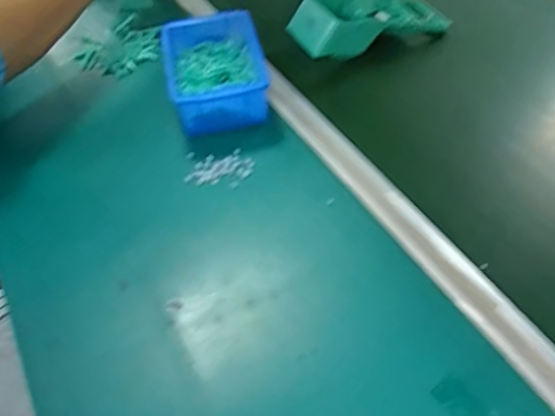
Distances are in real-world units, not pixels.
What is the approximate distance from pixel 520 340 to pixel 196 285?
0.24 m

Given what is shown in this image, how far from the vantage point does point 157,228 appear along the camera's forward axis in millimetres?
488

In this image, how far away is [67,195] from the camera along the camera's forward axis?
526 mm

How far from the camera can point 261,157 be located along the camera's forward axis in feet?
1.75

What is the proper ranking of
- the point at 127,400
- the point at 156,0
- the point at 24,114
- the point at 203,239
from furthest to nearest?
1. the point at 156,0
2. the point at 24,114
3. the point at 203,239
4. the point at 127,400

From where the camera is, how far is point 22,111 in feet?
1.95

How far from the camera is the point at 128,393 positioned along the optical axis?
39.0 cm

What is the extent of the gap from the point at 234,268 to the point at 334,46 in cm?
31.3

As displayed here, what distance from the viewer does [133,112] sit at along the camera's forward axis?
0.62 meters

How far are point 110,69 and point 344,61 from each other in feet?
0.90

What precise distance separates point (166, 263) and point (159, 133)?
186 millimetres

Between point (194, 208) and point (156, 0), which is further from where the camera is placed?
point (156, 0)

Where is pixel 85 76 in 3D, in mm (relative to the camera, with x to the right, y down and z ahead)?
(-229, -157, 659)

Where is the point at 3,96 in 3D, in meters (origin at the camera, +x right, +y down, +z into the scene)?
(-0.273, -0.112, 0.552)

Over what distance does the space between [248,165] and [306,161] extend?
56 millimetres

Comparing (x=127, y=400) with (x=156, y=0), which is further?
(x=156, y=0)

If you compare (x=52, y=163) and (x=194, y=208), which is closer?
(x=194, y=208)

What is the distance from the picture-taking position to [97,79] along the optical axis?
66.2 centimetres

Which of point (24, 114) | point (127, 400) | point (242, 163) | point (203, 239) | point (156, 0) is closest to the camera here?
point (127, 400)

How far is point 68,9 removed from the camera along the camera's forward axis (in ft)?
1.86

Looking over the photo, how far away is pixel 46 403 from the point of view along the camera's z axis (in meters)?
0.39

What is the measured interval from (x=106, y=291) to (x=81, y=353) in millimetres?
50

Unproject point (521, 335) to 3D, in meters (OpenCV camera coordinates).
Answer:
(0.180, 0.094, 0.403)
